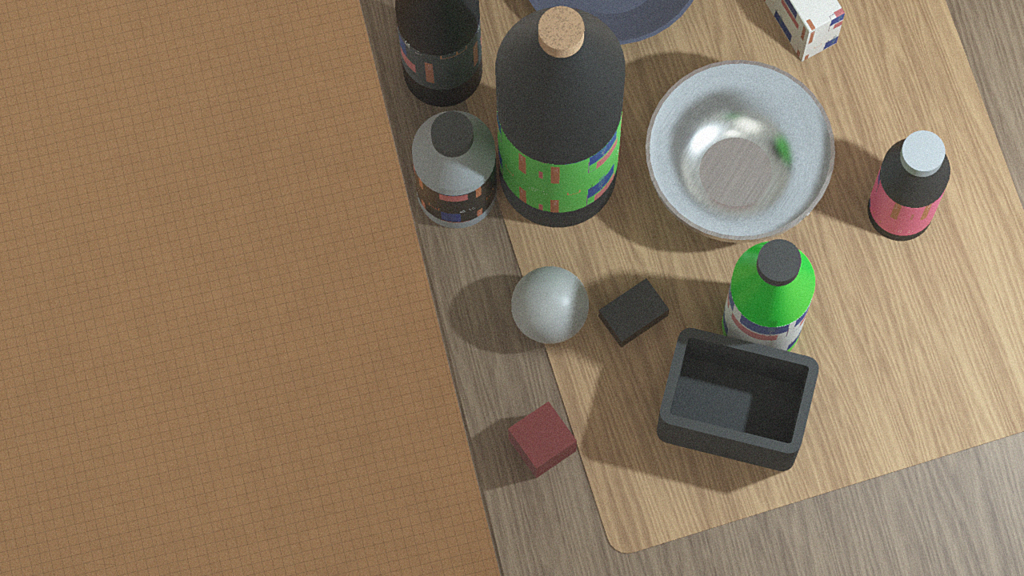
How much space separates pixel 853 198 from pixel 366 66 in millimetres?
1047

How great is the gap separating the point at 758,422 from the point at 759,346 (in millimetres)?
73

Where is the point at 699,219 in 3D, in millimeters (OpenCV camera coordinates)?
(139, -51, 2253)

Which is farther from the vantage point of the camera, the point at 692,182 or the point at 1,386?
the point at 1,386

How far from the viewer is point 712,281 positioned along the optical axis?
2259 millimetres

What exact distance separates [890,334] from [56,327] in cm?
117.5

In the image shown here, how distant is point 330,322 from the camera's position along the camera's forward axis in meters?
3.15

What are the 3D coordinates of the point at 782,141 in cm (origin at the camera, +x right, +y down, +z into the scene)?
(20.2, -11.0, 227.7)

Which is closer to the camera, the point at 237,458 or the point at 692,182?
the point at 692,182

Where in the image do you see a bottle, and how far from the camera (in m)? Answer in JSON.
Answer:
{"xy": [770, 295], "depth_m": 2.104}

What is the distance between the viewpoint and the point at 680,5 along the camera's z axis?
7.529ft

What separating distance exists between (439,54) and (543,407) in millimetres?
265

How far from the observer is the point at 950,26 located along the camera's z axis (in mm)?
2310

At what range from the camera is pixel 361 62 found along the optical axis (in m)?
3.23

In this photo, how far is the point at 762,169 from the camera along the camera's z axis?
2.28 meters

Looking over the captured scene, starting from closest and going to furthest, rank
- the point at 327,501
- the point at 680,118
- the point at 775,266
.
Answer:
1. the point at 775,266
2. the point at 680,118
3. the point at 327,501

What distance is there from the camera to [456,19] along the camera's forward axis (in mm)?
2147

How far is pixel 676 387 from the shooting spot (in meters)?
2.20
